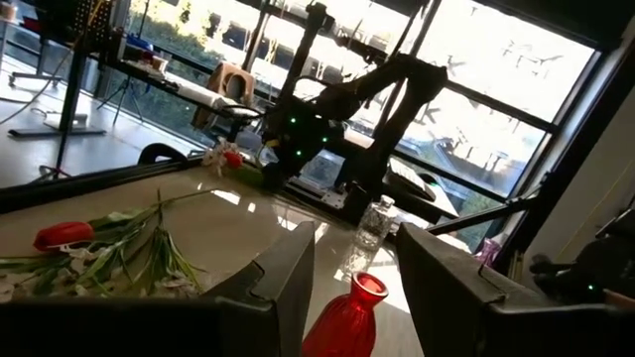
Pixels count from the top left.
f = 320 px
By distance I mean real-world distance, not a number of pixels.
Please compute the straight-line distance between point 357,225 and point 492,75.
I get 3.18 m.
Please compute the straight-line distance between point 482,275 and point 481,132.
I get 3.73 m.
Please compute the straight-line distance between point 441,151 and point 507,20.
I get 1.40 m.
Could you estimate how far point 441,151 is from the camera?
3.43 m from the camera.
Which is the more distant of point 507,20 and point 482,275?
Point 507,20, it's more distant.
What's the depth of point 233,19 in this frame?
It's roughly 3.33 m from the lens.
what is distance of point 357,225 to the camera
Approximately 0.79 m.
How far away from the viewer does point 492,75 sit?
Close to 3.23 m.
